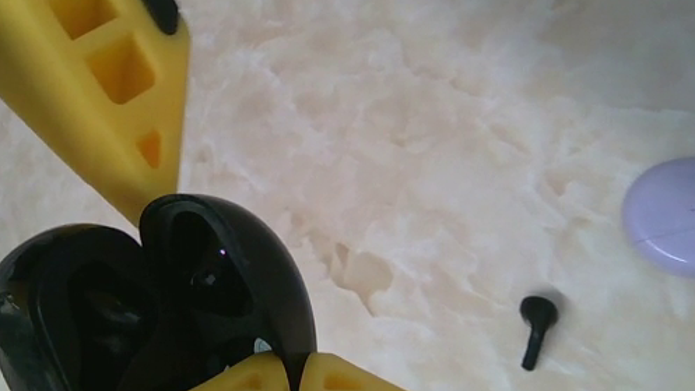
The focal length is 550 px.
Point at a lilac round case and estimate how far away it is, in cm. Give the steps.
Position in the image: (683, 205)
Edges: (681, 159), (681, 274)
Span in the image = 274 - 159 = 115 px
Physical span ~ 4.7 cm
Distance = focal length * physical span / span in the image = 550 * 4.7 / 115 = 22.5 cm
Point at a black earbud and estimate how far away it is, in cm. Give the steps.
Position in the image: (537, 310)
Edges: (539, 296), (539, 355)
Span in the image = 355 - 296 = 59 px
Physical span ~ 2.5 cm
Distance = focal length * physical span / span in the image = 550 * 2.5 / 59 = 23.3 cm
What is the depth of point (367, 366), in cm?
28.2
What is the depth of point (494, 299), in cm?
26.1
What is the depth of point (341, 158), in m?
0.329
